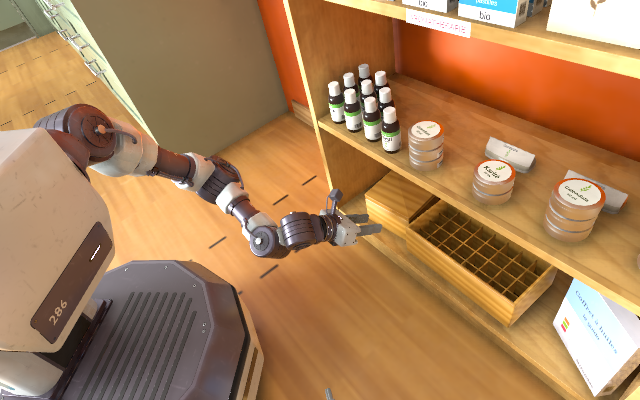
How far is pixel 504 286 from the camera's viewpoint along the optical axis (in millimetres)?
905

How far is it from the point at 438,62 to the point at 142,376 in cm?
93.7

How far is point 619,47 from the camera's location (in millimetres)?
379

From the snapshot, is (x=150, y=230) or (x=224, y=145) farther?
(x=224, y=145)

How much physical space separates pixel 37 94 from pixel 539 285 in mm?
3011

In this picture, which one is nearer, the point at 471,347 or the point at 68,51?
the point at 471,347

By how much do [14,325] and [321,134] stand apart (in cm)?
71.3

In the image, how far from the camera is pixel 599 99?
68.9 centimetres

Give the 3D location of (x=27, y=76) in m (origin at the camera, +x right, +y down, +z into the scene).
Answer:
(-2.119, -0.895, 2.830)

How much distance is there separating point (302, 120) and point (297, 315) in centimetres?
93.2

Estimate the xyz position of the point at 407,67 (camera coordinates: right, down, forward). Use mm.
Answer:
(230, -349, 1028)

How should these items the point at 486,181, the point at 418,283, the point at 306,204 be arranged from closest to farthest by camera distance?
the point at 486,181 < the point at 418,283 < the point at 306,204

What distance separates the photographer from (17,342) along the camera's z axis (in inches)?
19.65

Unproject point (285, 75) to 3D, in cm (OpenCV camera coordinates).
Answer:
(-14.4, -52.1, 163.5)

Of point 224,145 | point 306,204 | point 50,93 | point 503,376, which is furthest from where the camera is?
point 50,93

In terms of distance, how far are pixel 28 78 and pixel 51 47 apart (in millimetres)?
570

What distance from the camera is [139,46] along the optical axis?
1.30 metres

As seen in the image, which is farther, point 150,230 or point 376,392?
point 150,230

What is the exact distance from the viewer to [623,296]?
527 millimetres

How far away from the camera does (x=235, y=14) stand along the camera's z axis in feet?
4.74

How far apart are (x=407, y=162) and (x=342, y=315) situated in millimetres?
471

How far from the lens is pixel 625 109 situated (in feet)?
2.18

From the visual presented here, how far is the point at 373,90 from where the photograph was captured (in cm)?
94.0
